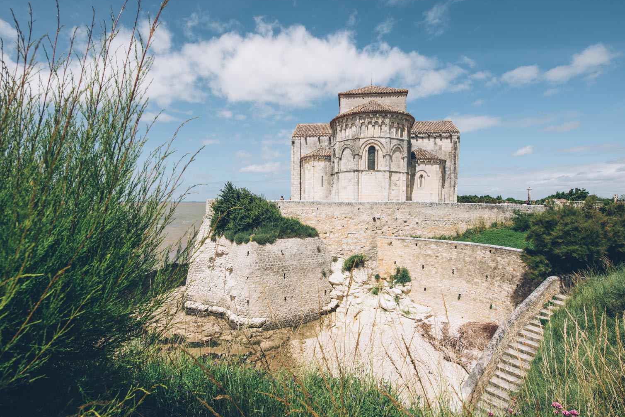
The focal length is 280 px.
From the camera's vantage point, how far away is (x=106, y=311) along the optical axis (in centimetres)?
219

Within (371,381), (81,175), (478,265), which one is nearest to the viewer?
(81,175)

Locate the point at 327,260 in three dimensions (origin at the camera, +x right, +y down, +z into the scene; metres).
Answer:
(0.76, 2.81, 14.51)

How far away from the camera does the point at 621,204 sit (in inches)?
363

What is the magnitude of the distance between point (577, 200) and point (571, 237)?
1499cm

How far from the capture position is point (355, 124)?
59.8 ft

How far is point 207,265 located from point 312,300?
5504 mm

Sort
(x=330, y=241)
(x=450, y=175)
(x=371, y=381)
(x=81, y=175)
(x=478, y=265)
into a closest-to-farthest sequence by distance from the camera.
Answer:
(x=81, y=175)
(x=371, y=381)
(x=478, y=265)
(x=330, y=241)
(x=450, y=175)

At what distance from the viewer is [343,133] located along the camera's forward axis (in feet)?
61.9

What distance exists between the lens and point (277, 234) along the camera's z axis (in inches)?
521

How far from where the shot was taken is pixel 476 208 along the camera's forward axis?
620 inches

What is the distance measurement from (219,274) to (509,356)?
11.4 m

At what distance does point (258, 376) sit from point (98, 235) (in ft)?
9.23

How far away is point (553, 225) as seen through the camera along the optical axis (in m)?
9.43

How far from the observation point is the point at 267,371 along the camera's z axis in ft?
10.5

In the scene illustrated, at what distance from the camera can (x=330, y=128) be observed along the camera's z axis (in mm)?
22077

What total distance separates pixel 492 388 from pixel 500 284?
6385mm

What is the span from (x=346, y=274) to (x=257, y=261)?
4.83 meters

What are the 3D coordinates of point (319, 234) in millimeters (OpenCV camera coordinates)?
(348, 1450, 14960)

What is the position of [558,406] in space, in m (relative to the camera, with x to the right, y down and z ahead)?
(2.29, 1.85, 2.53)

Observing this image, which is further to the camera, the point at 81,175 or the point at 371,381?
the point at 371,381

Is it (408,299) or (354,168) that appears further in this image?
(354,168)
